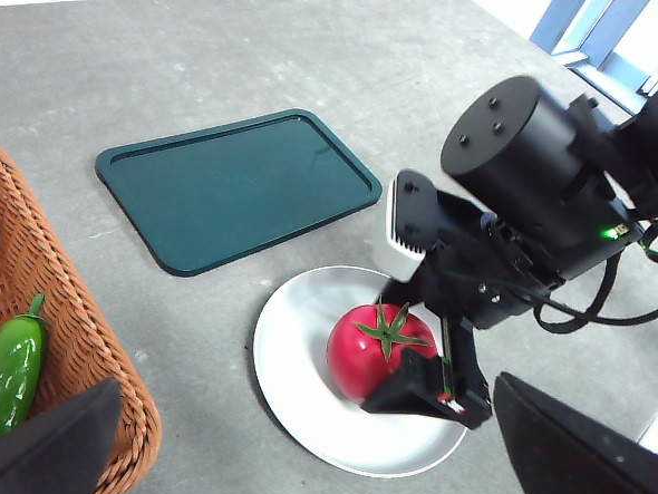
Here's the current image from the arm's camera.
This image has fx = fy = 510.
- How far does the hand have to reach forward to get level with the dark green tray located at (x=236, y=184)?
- around 42.0 centimetres
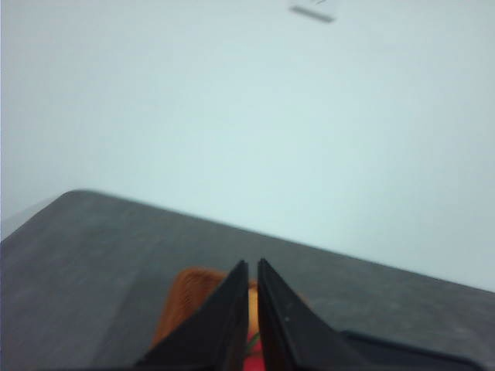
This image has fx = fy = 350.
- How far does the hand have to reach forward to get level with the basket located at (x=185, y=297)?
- around 29.0 centimetres
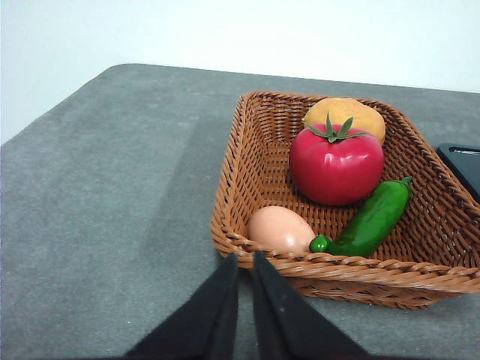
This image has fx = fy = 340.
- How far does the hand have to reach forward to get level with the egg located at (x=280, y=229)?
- around 12.1 centimetres
